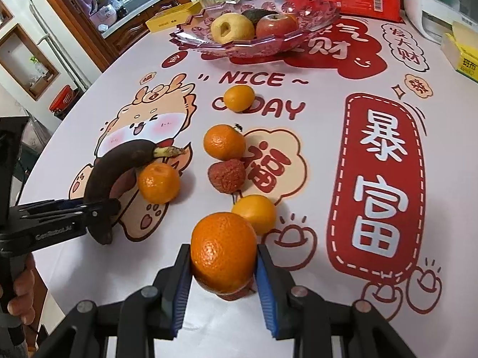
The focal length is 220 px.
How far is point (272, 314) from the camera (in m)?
0.071
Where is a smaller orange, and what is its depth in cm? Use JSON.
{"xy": [255, 213], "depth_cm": 15.7}
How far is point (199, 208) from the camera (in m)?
0.203
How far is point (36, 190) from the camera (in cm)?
34.4
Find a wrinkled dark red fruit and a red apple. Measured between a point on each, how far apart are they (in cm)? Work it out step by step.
Wrinkled dark red fruit: at (226, 176), depth: about 18.2 cm
Red apple: at (276, 25), depth: about 22.5 cm
Gap across the image: about 22.3 cm
Depth gap = 22.5 - 18.2 = 4.3 cm
Distance = sqrt(gap across the image^2 + depth gap^2) = sqrt(22.3^2 + 4.3^2) = 22.7 cm
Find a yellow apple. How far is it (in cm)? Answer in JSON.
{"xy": [231, 29], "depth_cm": 26.8}
